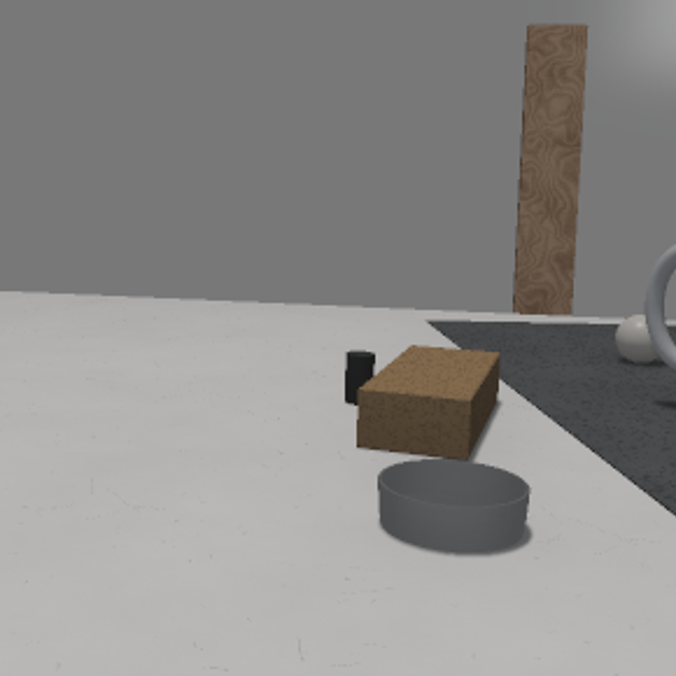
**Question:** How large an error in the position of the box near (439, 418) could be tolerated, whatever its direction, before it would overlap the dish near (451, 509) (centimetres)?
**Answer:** 5.1

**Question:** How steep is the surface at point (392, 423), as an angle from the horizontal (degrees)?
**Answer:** 90

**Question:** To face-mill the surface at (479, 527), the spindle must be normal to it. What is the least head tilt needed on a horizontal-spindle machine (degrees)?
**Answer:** 5

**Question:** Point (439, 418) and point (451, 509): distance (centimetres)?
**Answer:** 10.4

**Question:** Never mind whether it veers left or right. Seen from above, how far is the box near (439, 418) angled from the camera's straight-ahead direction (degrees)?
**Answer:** 15

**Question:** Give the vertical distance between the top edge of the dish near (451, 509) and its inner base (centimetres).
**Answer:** 1.2

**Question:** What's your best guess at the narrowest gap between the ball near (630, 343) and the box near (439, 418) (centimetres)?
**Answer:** 15.4

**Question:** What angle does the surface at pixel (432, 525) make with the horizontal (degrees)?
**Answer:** 85

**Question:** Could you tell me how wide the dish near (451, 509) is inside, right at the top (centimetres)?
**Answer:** 5.0

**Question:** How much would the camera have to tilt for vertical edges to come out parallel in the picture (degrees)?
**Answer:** 10

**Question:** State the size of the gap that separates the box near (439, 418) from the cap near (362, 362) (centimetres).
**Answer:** 1.3

